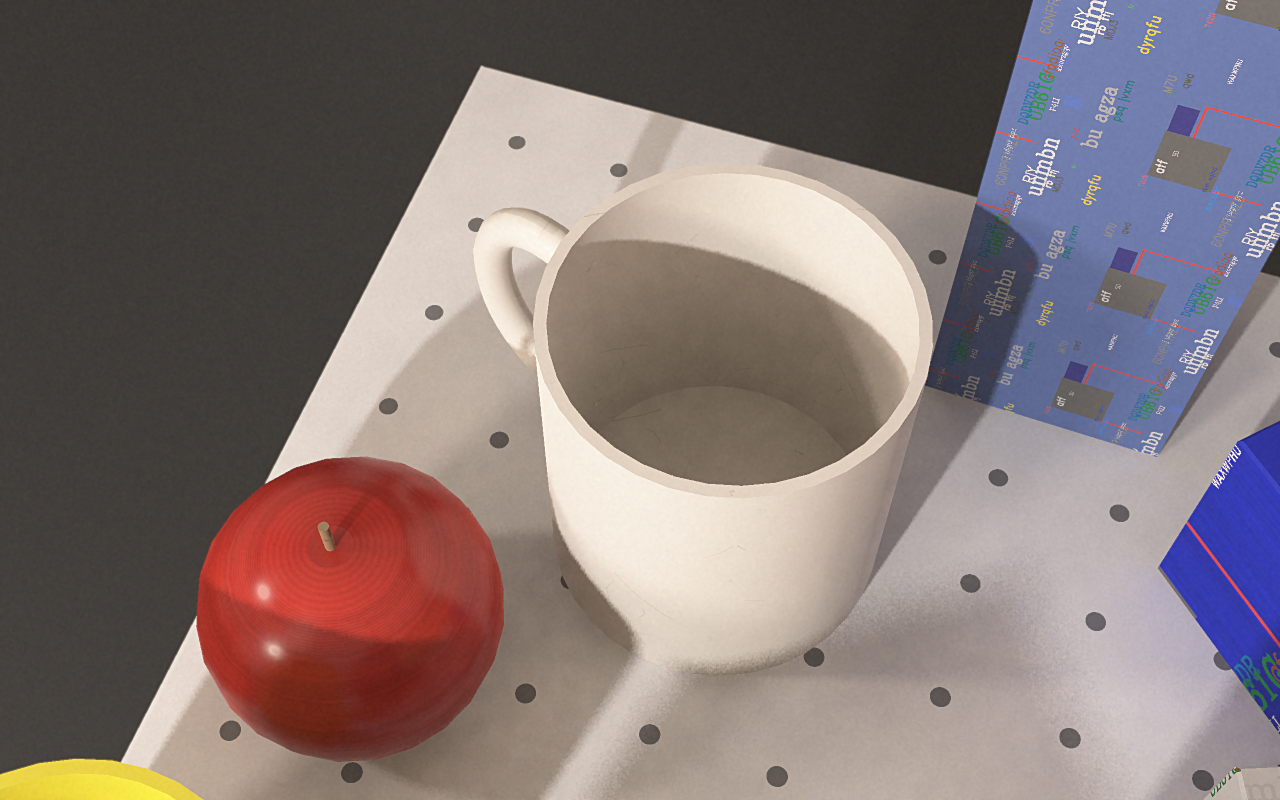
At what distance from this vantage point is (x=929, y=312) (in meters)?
0.378

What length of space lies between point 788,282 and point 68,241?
0.965 m

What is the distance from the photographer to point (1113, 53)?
1.168ft

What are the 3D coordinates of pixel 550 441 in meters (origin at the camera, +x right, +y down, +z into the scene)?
(-0.021, 0.010, 0.391)

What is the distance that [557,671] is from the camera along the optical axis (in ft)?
1.451

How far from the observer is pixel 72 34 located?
137.5 centimetres

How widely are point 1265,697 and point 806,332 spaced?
151 mm

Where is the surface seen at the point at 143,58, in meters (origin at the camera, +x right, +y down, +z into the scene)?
(-0.405, -0.278, 1.362)

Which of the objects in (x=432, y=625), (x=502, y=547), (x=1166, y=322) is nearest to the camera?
(x=432, y=625)

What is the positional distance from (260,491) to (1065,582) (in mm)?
216

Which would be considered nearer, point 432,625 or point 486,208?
point 432,625

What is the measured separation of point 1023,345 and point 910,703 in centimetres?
10.1

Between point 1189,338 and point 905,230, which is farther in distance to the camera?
point 905,230

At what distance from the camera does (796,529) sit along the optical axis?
372 mm

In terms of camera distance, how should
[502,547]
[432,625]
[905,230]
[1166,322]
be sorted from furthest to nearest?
[905,230], [502,547], [1166,322], [432,625]

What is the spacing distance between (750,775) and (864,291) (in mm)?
127

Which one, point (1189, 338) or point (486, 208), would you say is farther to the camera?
point (486, 208)

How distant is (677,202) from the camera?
40.5cm

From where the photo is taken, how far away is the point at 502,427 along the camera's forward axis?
18.91 inches

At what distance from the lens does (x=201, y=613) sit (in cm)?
39.7

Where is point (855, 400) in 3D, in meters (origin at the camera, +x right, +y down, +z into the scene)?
(0.058, 0.000, 0.447)

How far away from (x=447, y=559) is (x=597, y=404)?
8.5cm

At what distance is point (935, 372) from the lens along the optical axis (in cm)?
47.9
